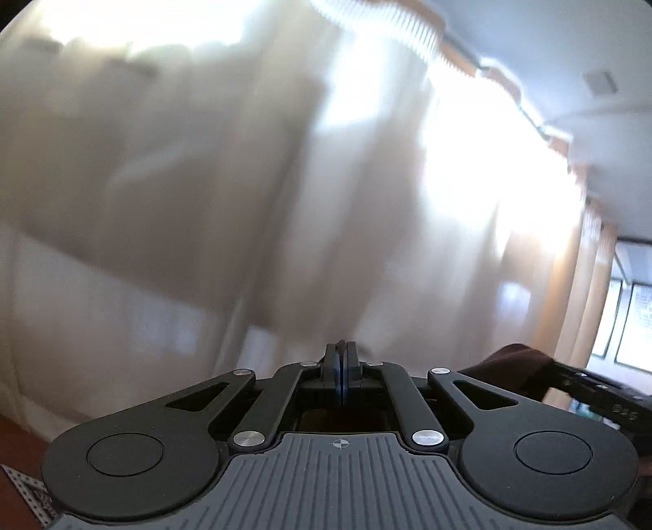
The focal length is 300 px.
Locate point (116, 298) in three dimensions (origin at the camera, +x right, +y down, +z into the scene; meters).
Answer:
(-0.425, 0.040, 0.472)

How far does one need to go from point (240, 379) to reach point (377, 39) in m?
0.753

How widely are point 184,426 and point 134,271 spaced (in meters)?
0.548

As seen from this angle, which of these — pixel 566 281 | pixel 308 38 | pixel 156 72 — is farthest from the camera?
pixel 566 281

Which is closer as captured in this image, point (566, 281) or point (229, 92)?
point (229, 92)

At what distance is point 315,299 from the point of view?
2.019 feet

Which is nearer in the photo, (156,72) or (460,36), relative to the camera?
(156,72)

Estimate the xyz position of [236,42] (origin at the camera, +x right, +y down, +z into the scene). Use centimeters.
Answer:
(-21.1, -48.4, 46.5)

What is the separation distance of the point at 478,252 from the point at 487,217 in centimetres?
9.5

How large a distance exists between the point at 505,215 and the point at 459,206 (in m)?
0.162

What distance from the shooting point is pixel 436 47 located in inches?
22.20

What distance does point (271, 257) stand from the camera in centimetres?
57.9

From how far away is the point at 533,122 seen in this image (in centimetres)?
70.7

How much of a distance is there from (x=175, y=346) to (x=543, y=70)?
1092mm

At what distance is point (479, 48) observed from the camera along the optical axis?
575 millimetres

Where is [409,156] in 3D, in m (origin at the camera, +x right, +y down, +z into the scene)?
(0.156, -0.266, 0.623)

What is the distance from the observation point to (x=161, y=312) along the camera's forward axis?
0.511m

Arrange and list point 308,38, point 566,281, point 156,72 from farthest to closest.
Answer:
point 566,281 > point 308,38 > point 156,72

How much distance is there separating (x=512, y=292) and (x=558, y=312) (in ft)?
0.756

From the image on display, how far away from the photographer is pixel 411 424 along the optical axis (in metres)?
0.064

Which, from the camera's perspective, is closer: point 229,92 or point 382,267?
point 229,92

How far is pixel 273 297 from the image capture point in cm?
59.0

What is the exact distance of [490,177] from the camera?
689mm
